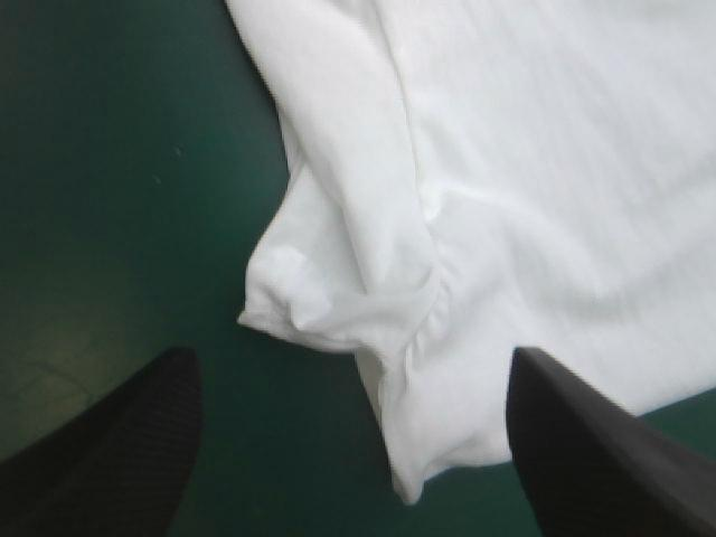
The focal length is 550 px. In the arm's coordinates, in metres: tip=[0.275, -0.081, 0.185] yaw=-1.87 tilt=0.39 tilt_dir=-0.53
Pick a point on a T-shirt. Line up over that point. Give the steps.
T-shirt: at (358, 281)
Spot straight below the gripper: (334, 325)
Error right in the image ≈ 0.011 m
Error up in the image ≈ 0.017 m
Image right, in the arm's axes = (cos(yaw), sin(yaw)) = (cos(-1.87), sin(-1.87)) = (-0.295, -0.956)
Image up, in the arm's axes = (-sin(yaw), cos(yaw)) = (0.956, -0.295)
Move = error right × image right + error up × image up = 0.011 × (-0.295, -0.956) + 0.017 × (0.956, -0.295) = (0.013, -0.016) m
New position = tip + move = (0.275, -0.081) + (0.013, -0.016) = (0.288, -0.097) m
Length of the move = √(0.013² + (-0.016)²) = 0.021 m
Lined up before the move (within 0.02 m)? 0.021 ≥ 0.02, so no
